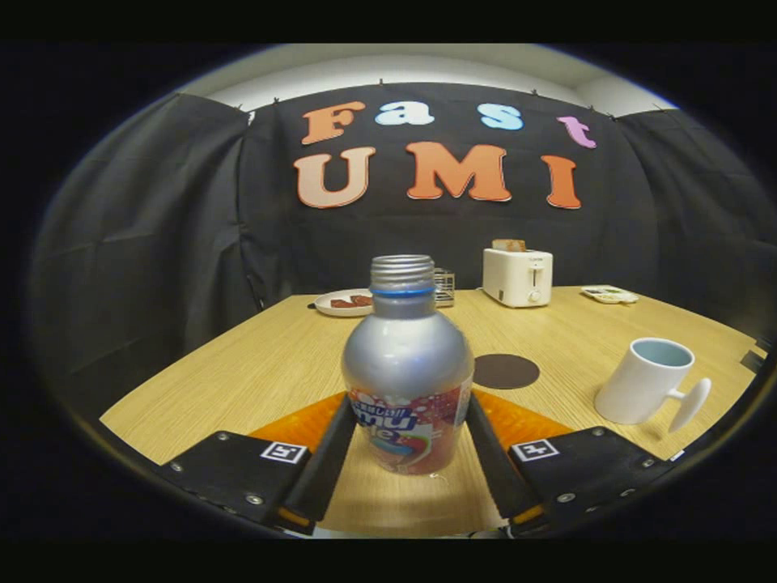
Ignore everything else; how wide is the silver bottle near (408, 380)? Use a full sentence.
Side to side, the width of the silver bottle near (408, 380) is about 6.0 cm.
Along the viewing direction, how far away is the dark round coaster near (506, 371)? Use a full sentence.
The depth of the dark round coaster near (506, 371) is 27.0 cm.
Please compute the straight-line distance between the white toaster near (517, 277) and the silver bottle near (408, 380). Use a full sentence.
The silver bottle near (408, 380) lies at a distance from the white toaster near (517, 277) of about 49.2 cm.
Can you tell me whether the white toaster near (517, 277) or the silver bottle near (408, 380) is closer to the camera? Use a full sentence.
Between the white toaster near (517, 277) and the silver bottle near (408, 380), the one more in the foreground is the silver bottle.
